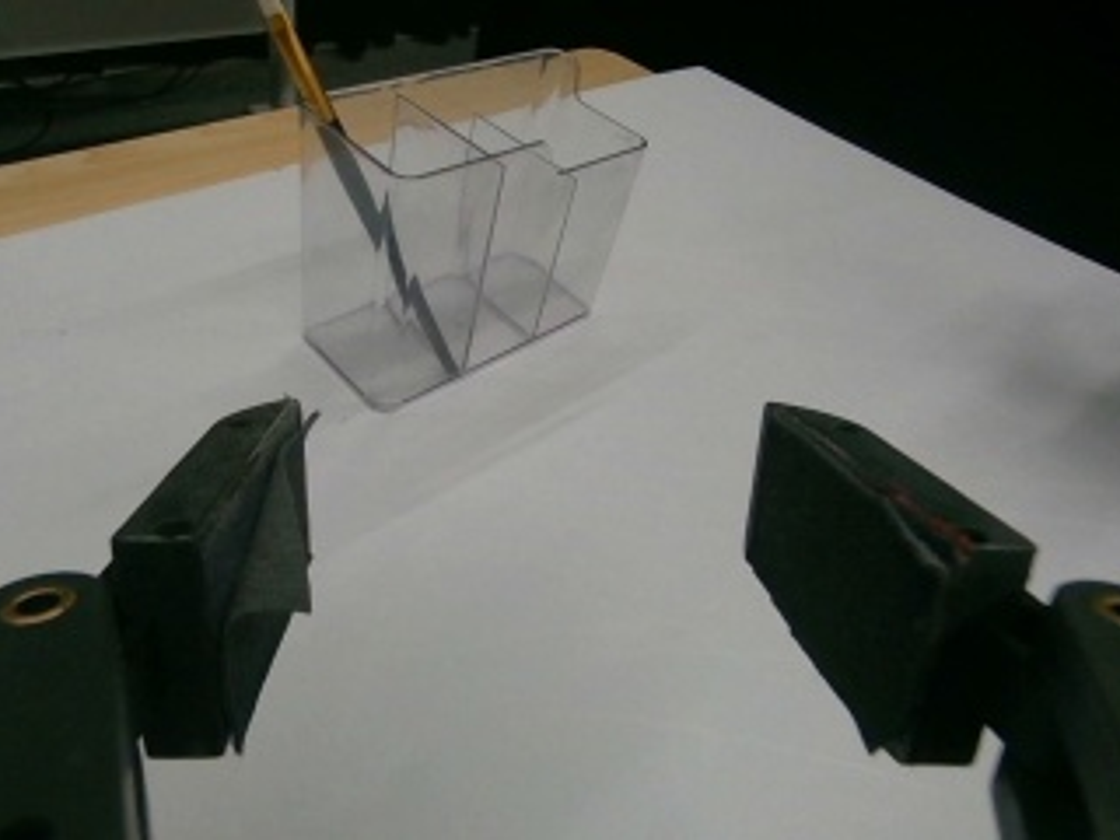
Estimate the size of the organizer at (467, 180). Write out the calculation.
Actual size ≈ 13.3 cm
Edge pixels: (301, 262), (627, 196)
Size in the image = √((627 - 301)² + (262 - 196)²) = 333 px
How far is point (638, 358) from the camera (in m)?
0.346
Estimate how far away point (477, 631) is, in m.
0.239
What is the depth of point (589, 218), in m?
0.306
